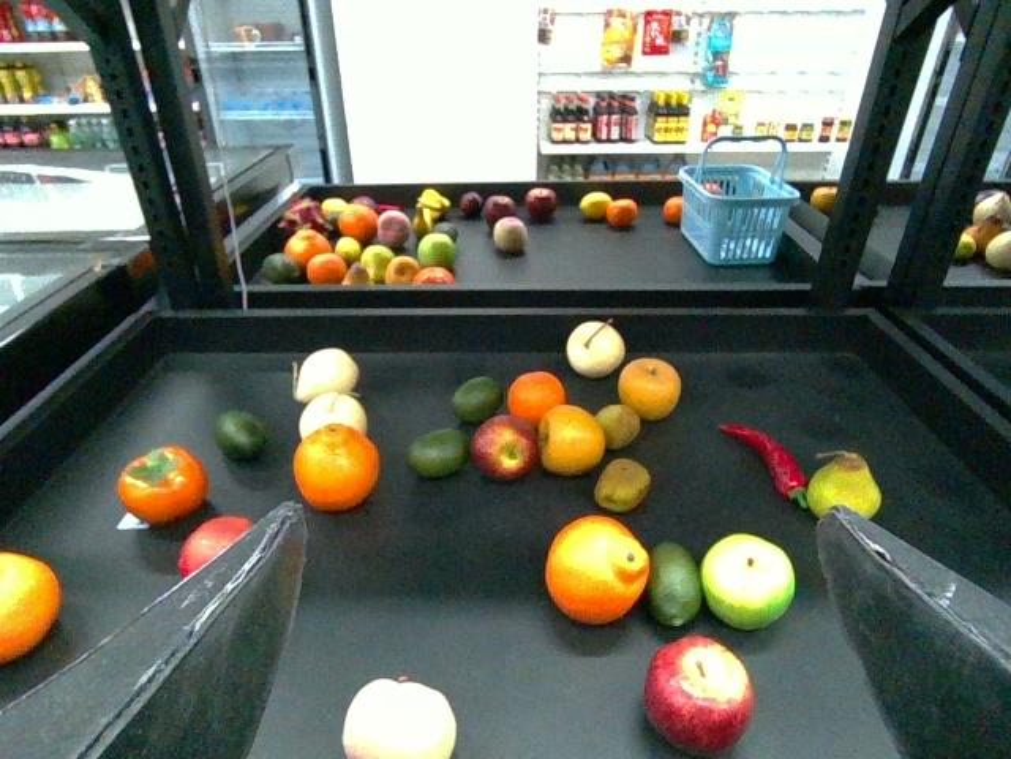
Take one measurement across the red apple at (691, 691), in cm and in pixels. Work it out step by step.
Real span ≈ 8.0 cm
Edge pixels: (647, 677), (753, 712)
Span in pixels = √((753 − 647)² + (712 − 677)²) = 112 px
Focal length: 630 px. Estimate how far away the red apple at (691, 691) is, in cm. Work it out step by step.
Depth = focal length × real span / span in pixels = 630 × 8.0 / 112 = 45.0 cm
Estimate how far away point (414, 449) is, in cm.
76.5
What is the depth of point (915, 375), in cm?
88.6
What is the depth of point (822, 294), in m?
1.069
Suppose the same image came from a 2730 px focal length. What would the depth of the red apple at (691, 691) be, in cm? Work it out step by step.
Depth = focal length × real span / span in pixels = 2730 × 8.0 / 112 = 195.0 cm
